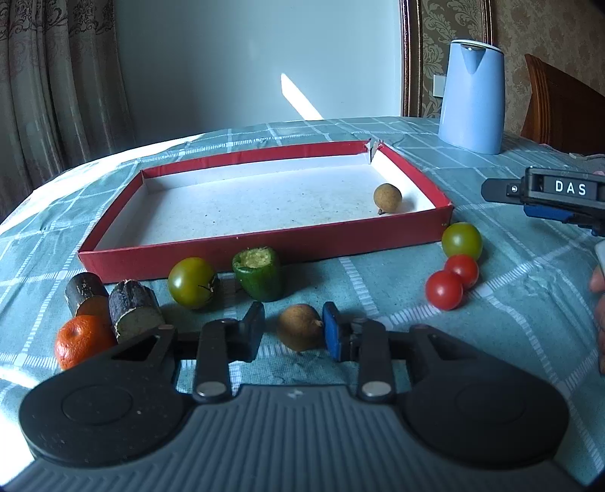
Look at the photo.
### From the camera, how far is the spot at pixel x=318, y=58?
37.3 in

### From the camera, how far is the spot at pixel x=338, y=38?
35.1 in

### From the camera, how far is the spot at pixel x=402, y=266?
8.0 in

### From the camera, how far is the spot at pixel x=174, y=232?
10.0 in

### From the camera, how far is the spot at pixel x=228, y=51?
37.1 in

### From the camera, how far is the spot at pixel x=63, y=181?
18.2 in

